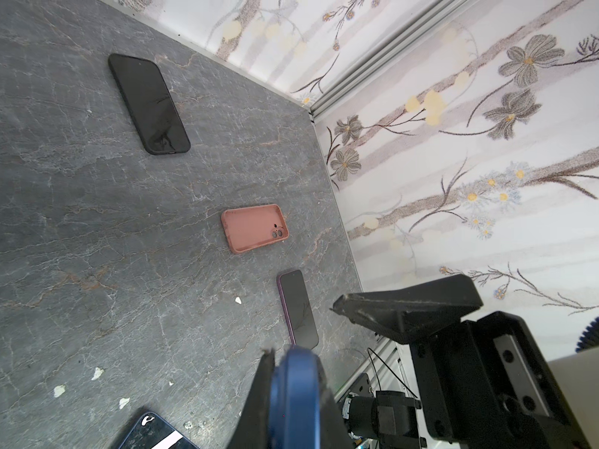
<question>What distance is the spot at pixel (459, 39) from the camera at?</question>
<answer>64.5 cm</answer>
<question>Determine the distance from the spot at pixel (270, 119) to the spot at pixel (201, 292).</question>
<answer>44.7 cm</answer>
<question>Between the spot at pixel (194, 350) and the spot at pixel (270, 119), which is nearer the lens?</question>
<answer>the spot at pixel (194, 350)</answer>
